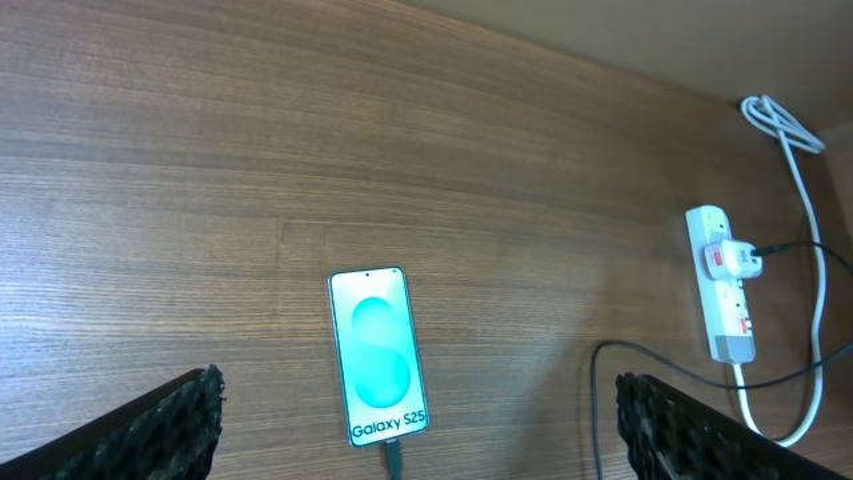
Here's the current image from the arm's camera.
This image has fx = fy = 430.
Would the white adapter at column 727, row 320 appear on the right or left if this photo were shown unmirrored?
Answer:
Right
Which arrow key, right or left, moves a cursor on this image from the white plug at column 733, row 264 toward the phone at column 387, row 411?
Answer:
Left
Suppose a light puff of air blows the white plug at column 733, row 264 slightly toward the camera's right. Do the white plug at column 733, row 264 and the phone at column 387, row 411 end up closer together or further apart?
Answer:
Further apart
